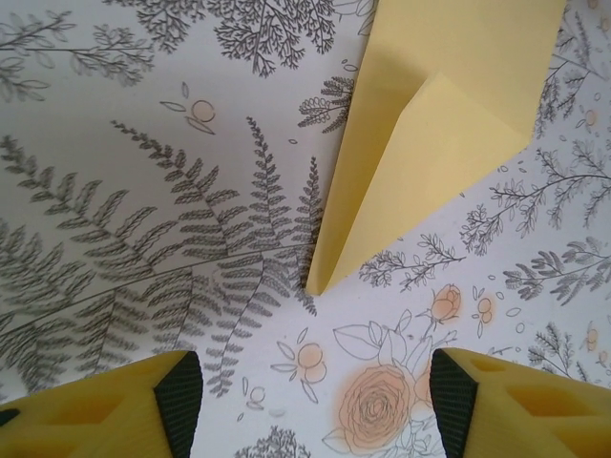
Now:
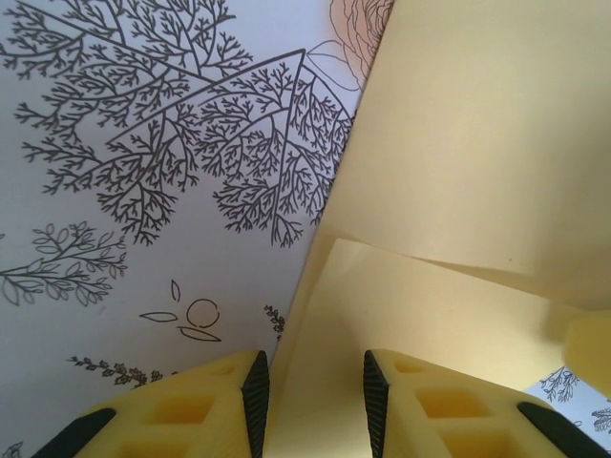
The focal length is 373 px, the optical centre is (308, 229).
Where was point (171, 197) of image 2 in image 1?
[186, 24]
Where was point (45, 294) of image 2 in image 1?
[98, 71]
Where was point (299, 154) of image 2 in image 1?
[274, 14]
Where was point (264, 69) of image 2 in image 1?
out of view
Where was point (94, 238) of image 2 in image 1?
[133, 40]
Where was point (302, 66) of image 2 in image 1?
out of view
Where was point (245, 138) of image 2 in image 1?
out of view
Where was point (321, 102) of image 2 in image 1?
out of view
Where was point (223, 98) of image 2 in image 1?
out of view
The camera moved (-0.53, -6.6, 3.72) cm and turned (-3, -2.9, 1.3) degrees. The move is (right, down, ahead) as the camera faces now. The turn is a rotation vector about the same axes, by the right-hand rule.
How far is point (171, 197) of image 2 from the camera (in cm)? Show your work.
Match in image 1: (186, 24)
Lens distortion: small
Corrected for the turn = (186, 24) rotated by (3, 2.9, -1.3) degrees = (198, 4)
Disparity in y = 4 - 197 = -193 px
Pixels from centre = 4 - 229 = -225 px
Depth = (focal length * move down - pixels from centre * move ahead) / disparity = (373 * (-6.6) - (-225) * 3.72) / (-193) = (-2461.8 - (-837)) / (-193) = -1624.8 / (-193) = 8.4 cm
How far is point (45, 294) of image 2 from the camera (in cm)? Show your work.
Match in image 1: (98, 71)
Lens distortion: small
Corrected for the turn = (98, 71) rotated by (3, 2.9, -1.3) degrees = (114, 57)
Disparity in y = 57 - 294 = -237 px
Pixels from centre = 57 - 229 = -172 px
Depth = (focal length * move down - pixels from centre * move ahead) / disparity = (373 * (-6.6) - (-172) * 3.72) / (-237) = (-2461.8 - (-639.84)) / (-237) = -1821.96 / (-237) = 7.7 cm
